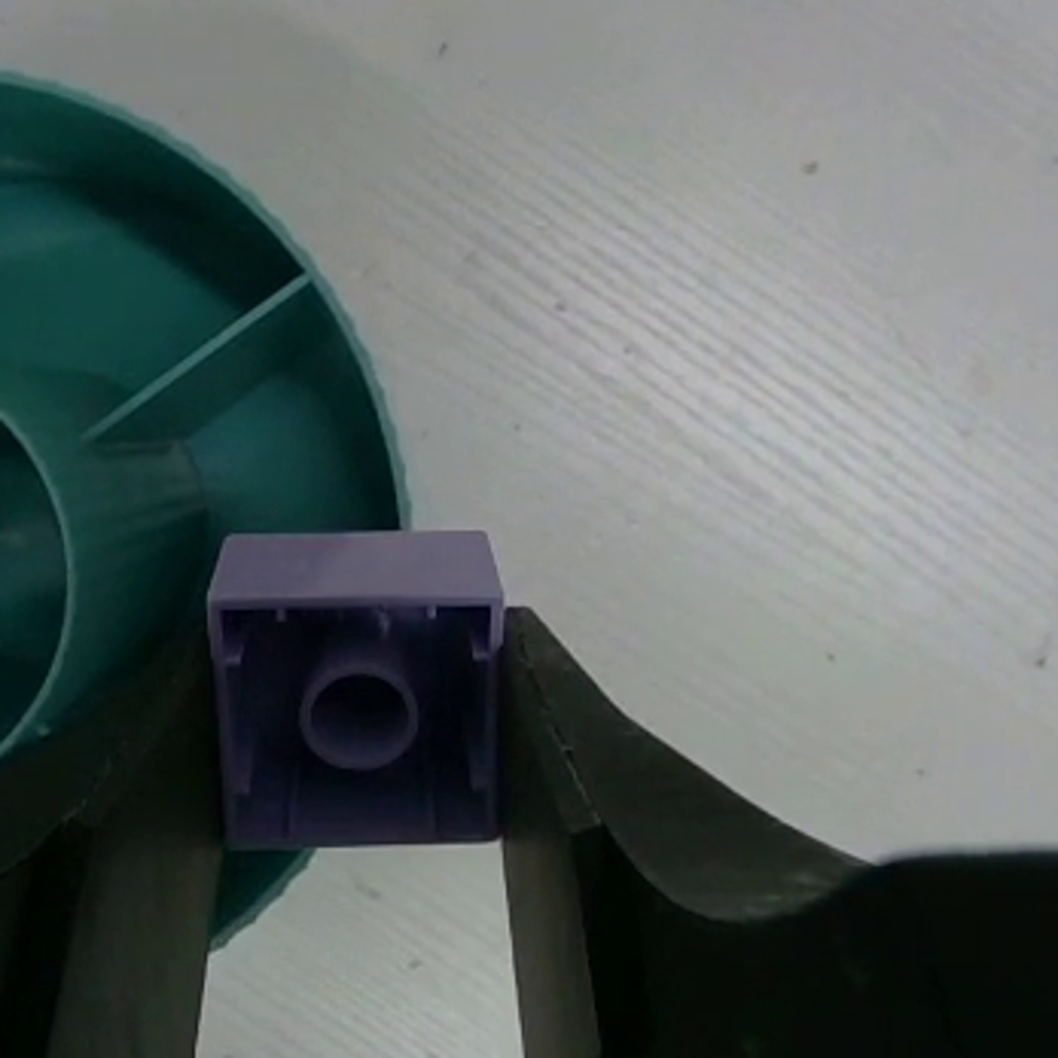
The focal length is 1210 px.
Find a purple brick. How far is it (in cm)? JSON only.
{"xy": [358, 641], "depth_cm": 13.2}
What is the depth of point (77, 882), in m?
0.079
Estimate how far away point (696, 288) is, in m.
0.275
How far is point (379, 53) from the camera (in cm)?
27.4
